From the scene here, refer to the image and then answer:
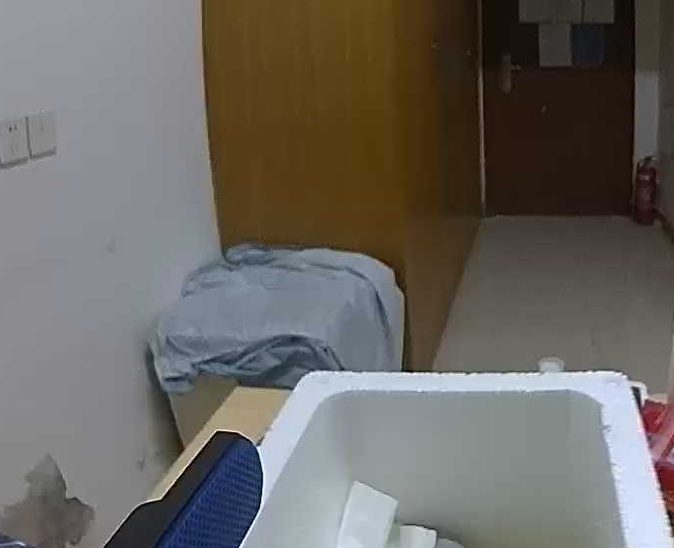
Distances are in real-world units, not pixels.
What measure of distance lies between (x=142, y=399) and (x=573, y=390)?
1.39m

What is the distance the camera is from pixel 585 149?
381.3 cm

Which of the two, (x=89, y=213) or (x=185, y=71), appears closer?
(x=89, y=213)

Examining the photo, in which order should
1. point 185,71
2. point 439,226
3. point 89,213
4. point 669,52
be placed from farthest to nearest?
point 669,52 → point 439,226 → point 185,71 → point 89,213

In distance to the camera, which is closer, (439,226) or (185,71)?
(185,71)

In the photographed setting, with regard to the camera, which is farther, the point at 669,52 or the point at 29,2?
the point at 669,52

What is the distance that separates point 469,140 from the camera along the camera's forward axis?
10.926 ft

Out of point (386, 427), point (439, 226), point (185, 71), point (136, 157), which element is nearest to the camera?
point (386, 427)

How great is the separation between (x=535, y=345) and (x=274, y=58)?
1.44m

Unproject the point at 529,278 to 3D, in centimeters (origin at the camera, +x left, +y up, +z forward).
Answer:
(-95.8, -2.4, 294.8)

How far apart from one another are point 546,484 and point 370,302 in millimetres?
1330

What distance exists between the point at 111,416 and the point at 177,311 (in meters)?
0.34

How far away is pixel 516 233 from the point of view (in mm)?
3734

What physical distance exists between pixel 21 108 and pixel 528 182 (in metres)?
3.54

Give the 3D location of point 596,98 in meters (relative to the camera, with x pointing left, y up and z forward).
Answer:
(-1.684, 1.188, 3.679)

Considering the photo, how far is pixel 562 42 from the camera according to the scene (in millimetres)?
3637

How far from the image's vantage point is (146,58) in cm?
147.4

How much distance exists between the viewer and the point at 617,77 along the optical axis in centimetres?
358.7

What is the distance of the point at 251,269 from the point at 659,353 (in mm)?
1518

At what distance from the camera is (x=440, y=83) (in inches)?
92.17

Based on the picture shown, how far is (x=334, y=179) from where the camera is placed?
1745 mm

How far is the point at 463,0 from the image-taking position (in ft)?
9.85

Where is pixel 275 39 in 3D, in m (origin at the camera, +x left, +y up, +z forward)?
(0.204, 0.660, 1.661)
